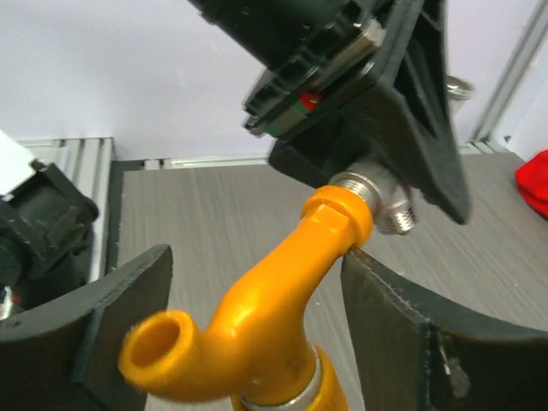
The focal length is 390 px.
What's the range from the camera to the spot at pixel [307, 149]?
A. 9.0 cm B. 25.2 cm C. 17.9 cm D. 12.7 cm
C
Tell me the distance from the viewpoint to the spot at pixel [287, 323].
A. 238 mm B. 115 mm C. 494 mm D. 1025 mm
B
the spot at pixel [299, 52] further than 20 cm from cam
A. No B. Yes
A
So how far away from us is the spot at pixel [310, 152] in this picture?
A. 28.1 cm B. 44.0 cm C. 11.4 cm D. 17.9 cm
D
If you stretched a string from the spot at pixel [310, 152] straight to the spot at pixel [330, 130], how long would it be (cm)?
1.7 cm
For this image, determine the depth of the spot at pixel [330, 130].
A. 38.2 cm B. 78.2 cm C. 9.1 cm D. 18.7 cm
D
